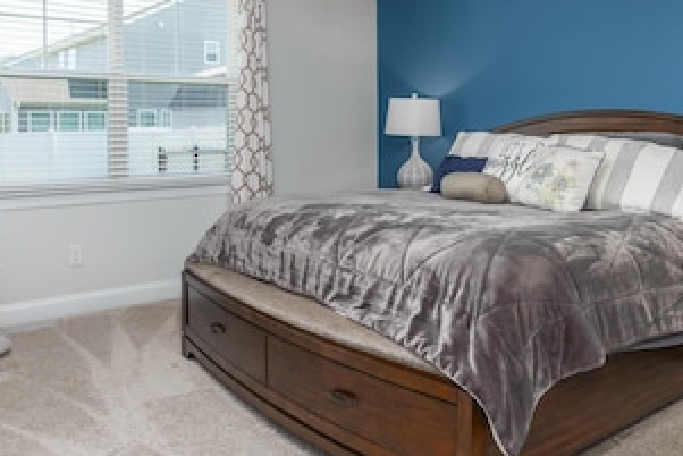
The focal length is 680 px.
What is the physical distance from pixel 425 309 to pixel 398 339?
0.13 metres

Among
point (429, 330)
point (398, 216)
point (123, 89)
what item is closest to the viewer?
point (429, 330)

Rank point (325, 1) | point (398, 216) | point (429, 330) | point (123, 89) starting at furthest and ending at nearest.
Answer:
point (325, 1)
point (123, 89)
point (398, 216)
point (429, 330)

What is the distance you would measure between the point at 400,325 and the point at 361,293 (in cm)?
23

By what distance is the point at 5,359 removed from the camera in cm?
336

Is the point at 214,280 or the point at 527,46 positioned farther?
the point at 527,46

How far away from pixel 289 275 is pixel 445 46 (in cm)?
287

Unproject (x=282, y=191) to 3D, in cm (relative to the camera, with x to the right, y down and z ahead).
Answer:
(-44, -28, 506)

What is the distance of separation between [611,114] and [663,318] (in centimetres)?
185

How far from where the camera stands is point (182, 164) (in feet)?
15.2

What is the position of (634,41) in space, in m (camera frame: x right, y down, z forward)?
(1.68, -1.07, 3.80)

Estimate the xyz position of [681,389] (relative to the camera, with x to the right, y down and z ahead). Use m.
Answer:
(1.34, 0.63, 2.74)

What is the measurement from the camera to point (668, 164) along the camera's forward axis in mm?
3038

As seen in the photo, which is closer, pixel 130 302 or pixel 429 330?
pixel 429 330

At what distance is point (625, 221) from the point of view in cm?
261

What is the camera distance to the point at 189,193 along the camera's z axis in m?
4.63

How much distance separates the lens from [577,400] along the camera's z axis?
2181mm

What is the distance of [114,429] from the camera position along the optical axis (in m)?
2.61

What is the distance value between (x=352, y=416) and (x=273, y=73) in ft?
10.6

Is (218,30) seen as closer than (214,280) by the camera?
No

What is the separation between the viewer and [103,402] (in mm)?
2854

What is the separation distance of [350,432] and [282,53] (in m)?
3.34

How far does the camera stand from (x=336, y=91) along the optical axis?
207 inches
